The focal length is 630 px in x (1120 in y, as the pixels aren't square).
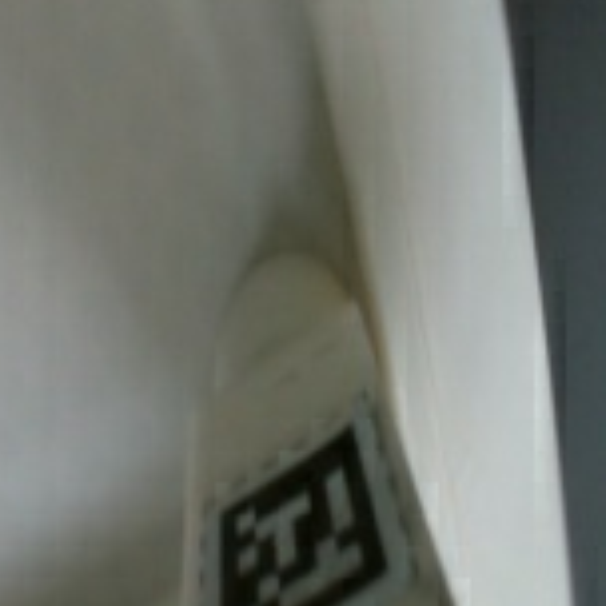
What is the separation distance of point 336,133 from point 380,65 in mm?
28

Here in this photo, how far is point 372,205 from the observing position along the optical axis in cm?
11.2

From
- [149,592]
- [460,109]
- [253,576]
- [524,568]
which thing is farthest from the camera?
[149,592]

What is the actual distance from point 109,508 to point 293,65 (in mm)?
71

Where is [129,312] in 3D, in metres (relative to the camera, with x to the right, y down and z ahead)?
(-0.038, 0.001, 0.136)

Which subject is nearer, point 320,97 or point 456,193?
point 456,193

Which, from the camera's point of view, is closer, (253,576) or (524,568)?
(253,576)

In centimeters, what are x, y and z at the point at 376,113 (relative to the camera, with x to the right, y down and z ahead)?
(1.2, -1.8, 10.7)

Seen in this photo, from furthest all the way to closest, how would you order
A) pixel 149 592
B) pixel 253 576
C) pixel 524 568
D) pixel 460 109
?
pixel 149 592, pixel 524 568, pixel 460 109, pixel 253 576

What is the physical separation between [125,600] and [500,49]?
10.8 cm

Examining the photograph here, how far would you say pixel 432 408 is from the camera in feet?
0.389

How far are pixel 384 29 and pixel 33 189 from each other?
0.241ft

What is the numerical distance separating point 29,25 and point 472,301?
0.292ft

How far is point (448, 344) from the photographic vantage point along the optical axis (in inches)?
4.57

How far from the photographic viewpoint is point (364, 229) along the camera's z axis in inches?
4.50

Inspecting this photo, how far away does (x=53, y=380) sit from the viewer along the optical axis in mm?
137

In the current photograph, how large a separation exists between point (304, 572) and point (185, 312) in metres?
0.067

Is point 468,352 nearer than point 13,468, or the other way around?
point 468,352

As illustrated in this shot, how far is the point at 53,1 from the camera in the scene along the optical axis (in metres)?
0.122

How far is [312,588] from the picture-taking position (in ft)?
0.247

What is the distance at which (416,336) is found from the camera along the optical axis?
0.116 metres

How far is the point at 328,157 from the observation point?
13.4cm

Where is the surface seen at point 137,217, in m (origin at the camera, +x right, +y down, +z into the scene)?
(-0.035, -0.010, 0.132)
